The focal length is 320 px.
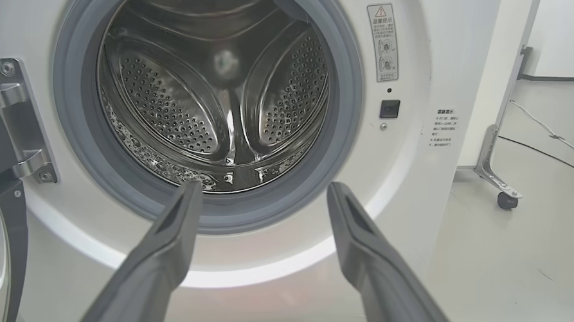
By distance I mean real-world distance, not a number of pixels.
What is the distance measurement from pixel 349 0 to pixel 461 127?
6.88 inches

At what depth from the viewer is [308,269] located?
0.408 metres

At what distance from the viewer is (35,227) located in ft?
1.052

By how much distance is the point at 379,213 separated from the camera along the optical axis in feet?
1.233

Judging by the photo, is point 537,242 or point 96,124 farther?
point 537,242

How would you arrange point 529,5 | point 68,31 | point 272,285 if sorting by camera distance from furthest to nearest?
point 529,5 > point 272,285 > point 68,31

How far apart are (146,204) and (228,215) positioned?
0.096 meters

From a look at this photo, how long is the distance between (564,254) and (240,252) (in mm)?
914

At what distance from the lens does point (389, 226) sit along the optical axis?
0.391 m

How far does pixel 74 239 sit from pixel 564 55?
349.4 centimetres

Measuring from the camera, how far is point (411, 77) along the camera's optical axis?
0.311 meters

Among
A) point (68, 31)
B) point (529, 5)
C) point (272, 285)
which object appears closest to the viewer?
point (68, 31)

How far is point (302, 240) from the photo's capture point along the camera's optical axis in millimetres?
384

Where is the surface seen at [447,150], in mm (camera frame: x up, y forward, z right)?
(11, 346, 173)

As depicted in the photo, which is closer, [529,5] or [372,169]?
[372,169]

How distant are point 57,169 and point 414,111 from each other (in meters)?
0.387

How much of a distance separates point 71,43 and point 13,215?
0.173 metres

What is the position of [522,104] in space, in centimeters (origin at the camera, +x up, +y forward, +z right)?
(35.5, 200.9, 148.6)

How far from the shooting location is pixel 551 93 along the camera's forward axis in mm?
2286

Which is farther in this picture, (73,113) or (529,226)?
(529,226)

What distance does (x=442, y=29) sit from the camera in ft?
0.944

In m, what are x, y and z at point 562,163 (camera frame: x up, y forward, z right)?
(-0.009, 1.306, 1.129)

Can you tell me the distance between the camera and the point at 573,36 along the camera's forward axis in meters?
2.511
